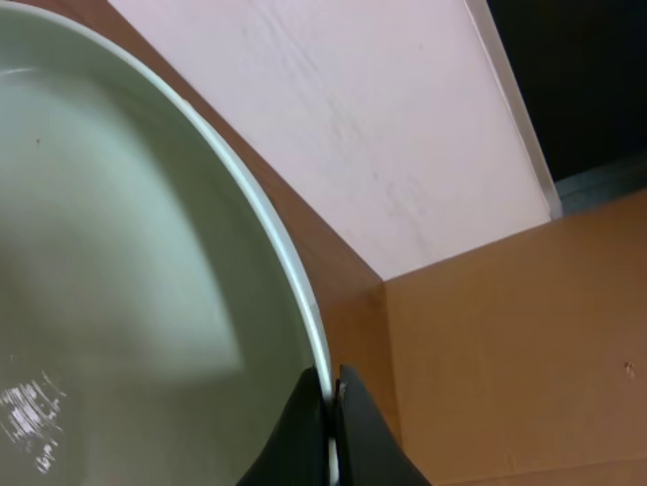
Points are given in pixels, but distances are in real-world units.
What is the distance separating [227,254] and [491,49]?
2.277 ft

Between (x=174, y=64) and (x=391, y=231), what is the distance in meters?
0.537

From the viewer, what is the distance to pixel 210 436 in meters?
0.135

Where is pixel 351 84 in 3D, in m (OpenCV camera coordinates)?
(0.044, -0.254, 0.699)

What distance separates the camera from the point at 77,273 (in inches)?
5.37

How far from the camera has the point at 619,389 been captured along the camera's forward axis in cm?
71.0

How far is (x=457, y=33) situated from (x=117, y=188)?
2.193 feet

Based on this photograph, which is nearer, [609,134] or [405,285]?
[609,134]

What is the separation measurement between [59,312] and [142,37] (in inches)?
23.54

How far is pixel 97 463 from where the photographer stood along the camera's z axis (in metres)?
0.151

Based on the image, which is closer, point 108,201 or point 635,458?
point 108,201

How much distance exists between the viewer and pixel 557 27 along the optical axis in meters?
0.690

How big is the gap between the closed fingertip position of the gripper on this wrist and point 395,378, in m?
0.879

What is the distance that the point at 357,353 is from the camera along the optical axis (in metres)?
0.811

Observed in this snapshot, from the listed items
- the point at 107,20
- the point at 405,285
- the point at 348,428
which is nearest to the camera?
the point at 348,428

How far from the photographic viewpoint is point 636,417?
0.679m

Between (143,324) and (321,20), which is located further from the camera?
(321,20)

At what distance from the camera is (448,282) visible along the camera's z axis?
99.2 cm

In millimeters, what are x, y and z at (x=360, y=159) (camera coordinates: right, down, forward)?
(68, -153, 807)

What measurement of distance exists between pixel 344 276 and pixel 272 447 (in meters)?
0.828

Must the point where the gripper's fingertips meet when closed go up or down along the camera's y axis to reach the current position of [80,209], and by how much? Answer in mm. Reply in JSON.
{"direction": "up", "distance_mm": 44}

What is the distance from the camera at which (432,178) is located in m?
0.854

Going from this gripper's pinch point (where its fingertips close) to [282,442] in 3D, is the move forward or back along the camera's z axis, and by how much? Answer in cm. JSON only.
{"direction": "back", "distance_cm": 3.1}

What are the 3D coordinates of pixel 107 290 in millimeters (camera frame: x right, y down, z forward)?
(-68, 15, 136)

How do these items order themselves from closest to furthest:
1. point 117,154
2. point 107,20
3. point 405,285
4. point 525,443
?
point 117,154, point 107,20, point 525,443, point 405,285

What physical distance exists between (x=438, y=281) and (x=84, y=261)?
939mm

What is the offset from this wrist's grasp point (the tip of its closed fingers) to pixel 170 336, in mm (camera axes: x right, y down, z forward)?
(-46, -6, 39)
